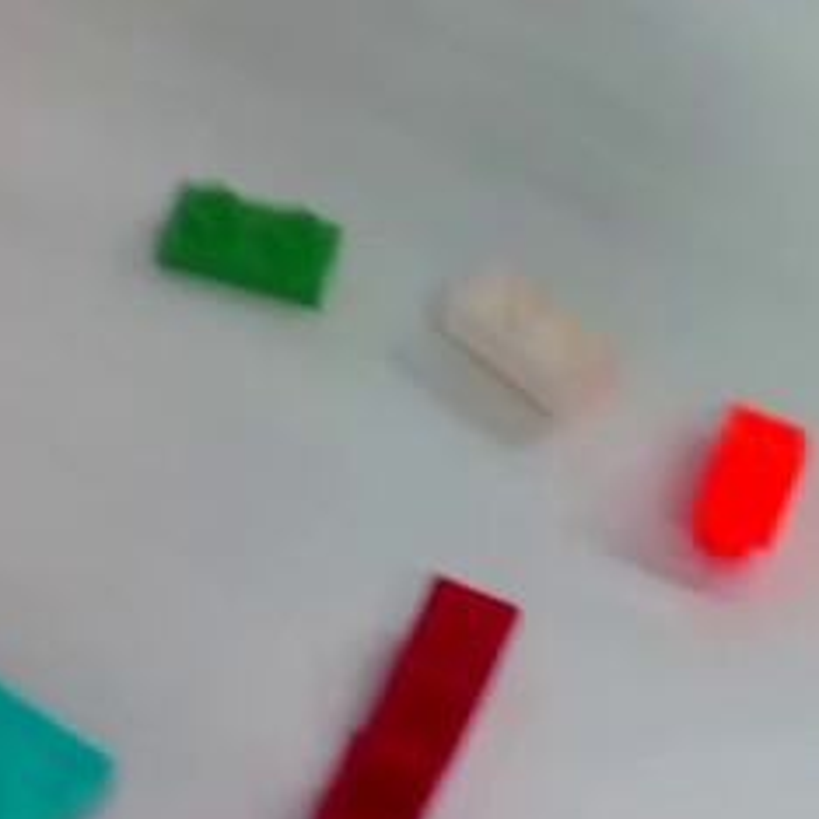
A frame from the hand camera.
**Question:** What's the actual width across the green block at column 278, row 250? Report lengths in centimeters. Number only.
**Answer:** 1.6

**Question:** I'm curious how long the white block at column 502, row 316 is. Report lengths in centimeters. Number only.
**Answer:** 3.4

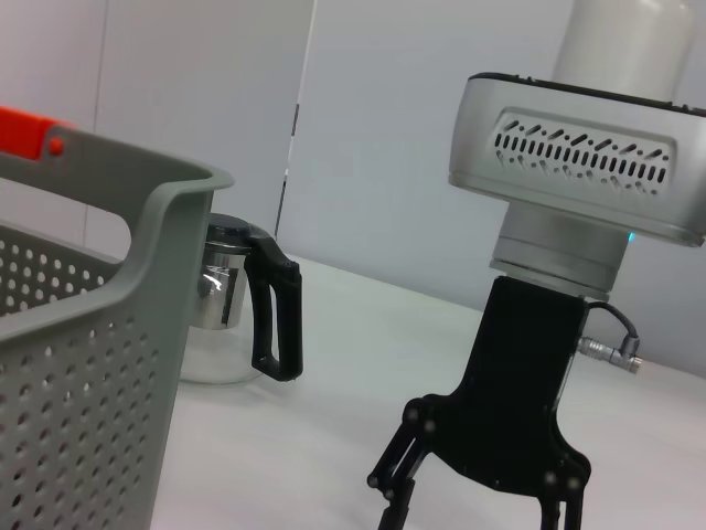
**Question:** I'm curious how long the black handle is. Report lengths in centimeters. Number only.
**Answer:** 10.9

